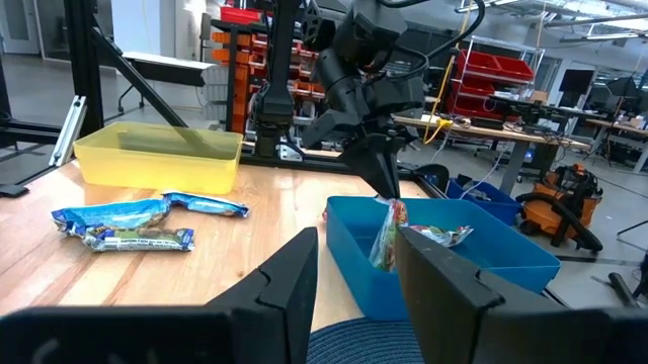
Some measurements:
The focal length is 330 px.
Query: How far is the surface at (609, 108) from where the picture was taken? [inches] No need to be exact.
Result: The depth is 167 in.
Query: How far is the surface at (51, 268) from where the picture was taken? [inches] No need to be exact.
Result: The depth is 14 in.
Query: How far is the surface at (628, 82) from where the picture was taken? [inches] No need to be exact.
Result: The depth is 163 in.
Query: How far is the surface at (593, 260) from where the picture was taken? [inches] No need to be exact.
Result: The depth is 93 in.
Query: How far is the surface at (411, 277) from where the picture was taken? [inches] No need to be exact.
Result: The depth is 4 in.
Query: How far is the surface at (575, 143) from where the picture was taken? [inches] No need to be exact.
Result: The depth is 104 in.
